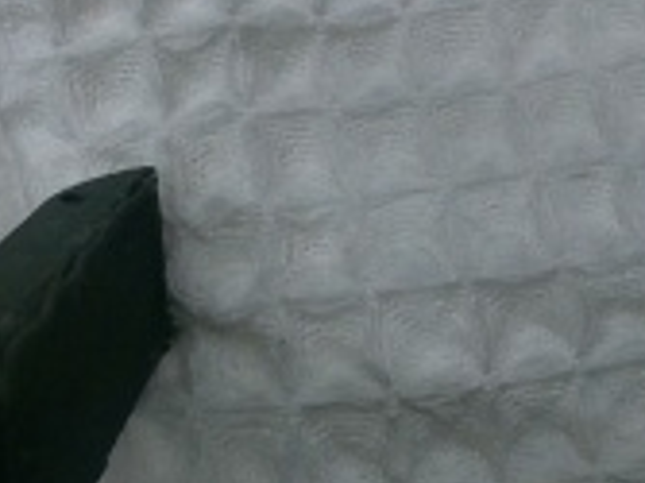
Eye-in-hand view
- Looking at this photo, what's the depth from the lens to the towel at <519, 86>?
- About 4.2in
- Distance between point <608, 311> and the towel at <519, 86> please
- About 1.2in
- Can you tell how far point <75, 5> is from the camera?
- About 4.5in
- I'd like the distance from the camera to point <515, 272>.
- About 4.0in
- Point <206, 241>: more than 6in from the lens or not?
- No
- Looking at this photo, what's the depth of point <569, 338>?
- About 4.0in
